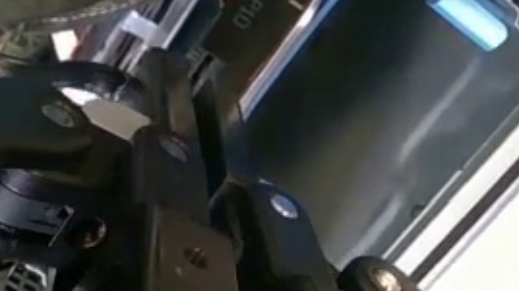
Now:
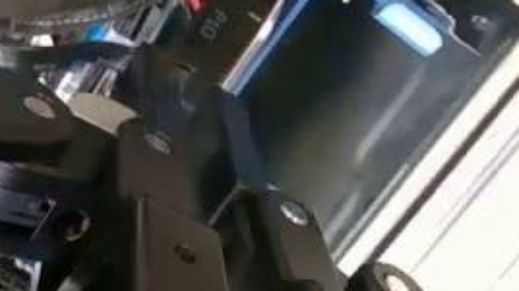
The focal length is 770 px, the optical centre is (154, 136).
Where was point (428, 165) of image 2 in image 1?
[486, 173]
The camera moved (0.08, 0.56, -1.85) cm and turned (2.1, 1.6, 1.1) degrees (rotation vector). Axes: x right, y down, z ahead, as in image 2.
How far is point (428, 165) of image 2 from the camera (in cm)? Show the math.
Match in image 1: (486, 173)
Lens distortion: small
Corrected for the turn = (486, 173) rotated by (-2.1, -1.6, -1.1) degrees = (462, 195)
Shift in x = 462 - 428 = 34 px
Pixels from centre = 462 - 154 = 308 px
Depth = (focal length · move right - pixels from centre · move ahead) / shift = (770 · 0.08 - 308 · (-1.85)) / 34 = (61.6 - (-569.8)) / 34 = 631.4 / 34 = 18.6 cm
